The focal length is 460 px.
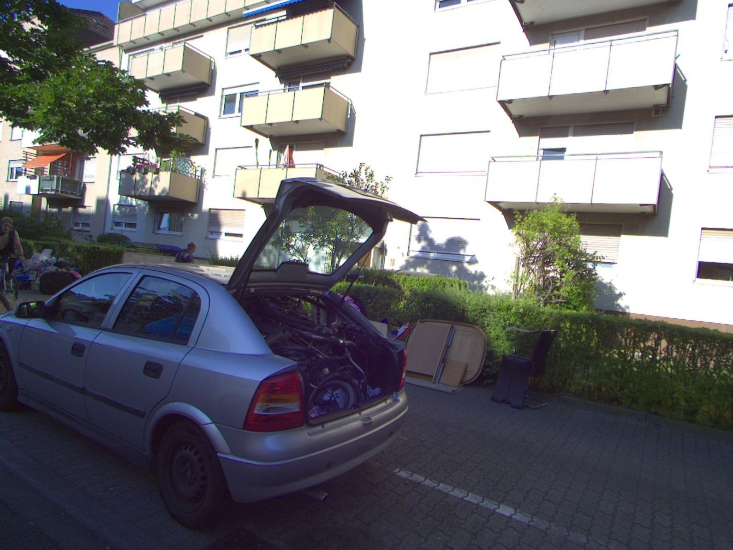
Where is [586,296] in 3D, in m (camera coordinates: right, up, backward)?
(5.13, -0.49, -10.46)

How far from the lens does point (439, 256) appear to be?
15044 mm

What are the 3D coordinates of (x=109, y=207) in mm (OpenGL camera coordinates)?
(-14445, 3640, -26132)

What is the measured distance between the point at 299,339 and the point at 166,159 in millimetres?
22832

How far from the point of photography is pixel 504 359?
621cm

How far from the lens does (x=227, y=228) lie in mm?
20858

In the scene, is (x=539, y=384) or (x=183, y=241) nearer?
(x=539, y=384)

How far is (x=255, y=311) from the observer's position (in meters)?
3.28

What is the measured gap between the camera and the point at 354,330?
3.40 m

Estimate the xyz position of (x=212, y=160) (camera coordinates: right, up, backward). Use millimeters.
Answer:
(-7115, 5086, -21495)

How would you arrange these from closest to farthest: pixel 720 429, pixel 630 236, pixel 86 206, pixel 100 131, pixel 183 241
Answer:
pixel 720 429, pixel 100 131, pixel 630 236, pixel 183 241, pixel 86 206

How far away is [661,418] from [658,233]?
804 centimetres

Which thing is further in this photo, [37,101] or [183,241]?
[183,241]

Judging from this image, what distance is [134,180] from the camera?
72.4ft

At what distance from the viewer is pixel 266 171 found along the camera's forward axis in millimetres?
17375

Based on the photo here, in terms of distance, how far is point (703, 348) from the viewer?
5176 millimetres

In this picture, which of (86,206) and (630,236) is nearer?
(630,236)

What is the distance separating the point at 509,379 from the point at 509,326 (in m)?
0.83

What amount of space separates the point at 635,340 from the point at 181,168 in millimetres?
20136

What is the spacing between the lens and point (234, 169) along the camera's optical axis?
20837mm

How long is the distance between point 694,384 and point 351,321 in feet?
14.6

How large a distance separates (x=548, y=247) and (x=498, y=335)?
3.72m

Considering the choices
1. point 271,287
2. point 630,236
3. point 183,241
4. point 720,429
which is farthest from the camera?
point 183,241
